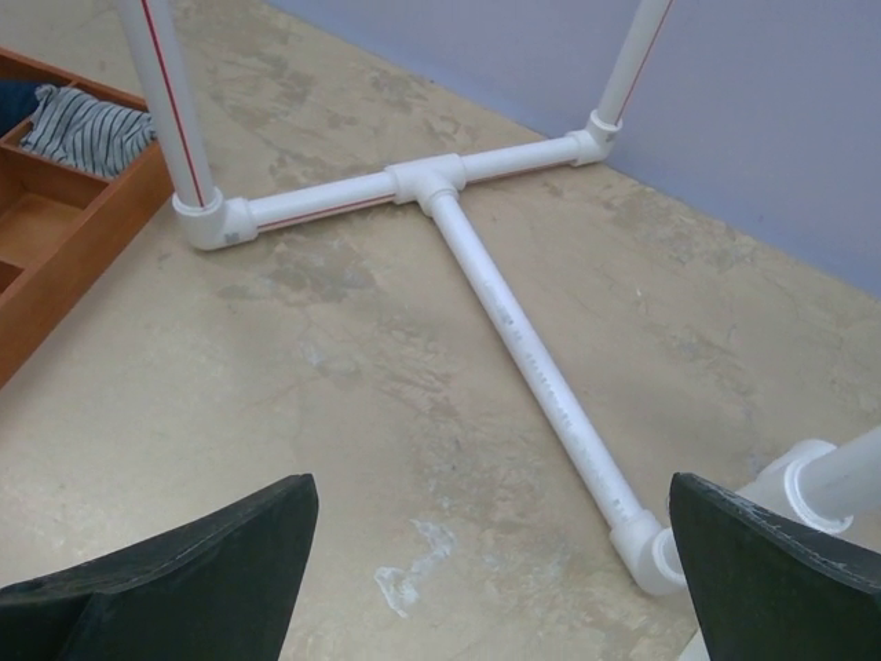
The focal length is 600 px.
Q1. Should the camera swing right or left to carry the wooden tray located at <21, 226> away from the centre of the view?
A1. right

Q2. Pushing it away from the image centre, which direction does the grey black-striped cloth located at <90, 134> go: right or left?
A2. left

